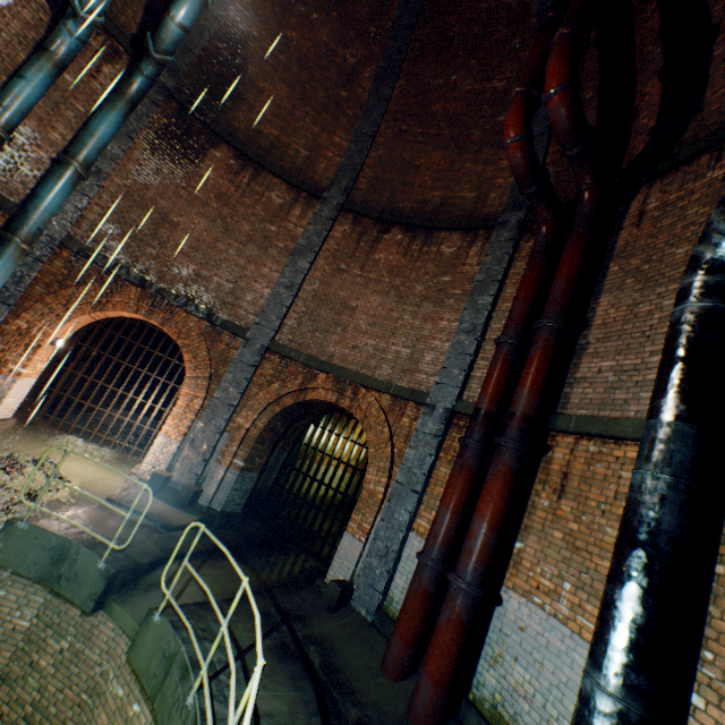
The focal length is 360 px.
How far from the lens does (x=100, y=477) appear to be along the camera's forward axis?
9.13m

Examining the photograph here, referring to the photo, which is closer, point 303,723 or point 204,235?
point 303,723

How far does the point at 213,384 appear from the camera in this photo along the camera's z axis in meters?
9.90

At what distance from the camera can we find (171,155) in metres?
10.0

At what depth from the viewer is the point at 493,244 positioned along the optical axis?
29.2 feet

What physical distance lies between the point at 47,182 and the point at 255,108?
6071 millimetres

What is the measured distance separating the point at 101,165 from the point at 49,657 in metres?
10.1

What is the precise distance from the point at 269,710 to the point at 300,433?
8426 mm

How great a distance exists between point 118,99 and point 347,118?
20.5ft

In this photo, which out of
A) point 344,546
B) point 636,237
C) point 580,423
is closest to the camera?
point 580,423

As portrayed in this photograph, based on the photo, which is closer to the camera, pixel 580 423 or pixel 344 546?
pixel 580 423

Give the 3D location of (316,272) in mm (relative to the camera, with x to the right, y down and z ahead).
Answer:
(-1366, -2682, 10797)

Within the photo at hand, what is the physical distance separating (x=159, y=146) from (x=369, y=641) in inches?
494

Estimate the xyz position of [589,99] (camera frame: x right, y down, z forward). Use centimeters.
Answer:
(532, -616, 848)

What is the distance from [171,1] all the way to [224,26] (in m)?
3.13

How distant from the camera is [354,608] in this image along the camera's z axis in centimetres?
684

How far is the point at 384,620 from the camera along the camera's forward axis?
6.49 metres

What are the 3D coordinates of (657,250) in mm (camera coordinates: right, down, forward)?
(4722, -1786, 5801)

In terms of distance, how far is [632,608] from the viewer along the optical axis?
130 inches

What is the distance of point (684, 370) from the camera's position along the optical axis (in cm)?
388

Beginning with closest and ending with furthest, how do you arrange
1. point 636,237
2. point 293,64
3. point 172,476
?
1. point 636,237
2. point 172,476
3. point 293,64

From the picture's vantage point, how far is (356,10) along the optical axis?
1079 centimetres
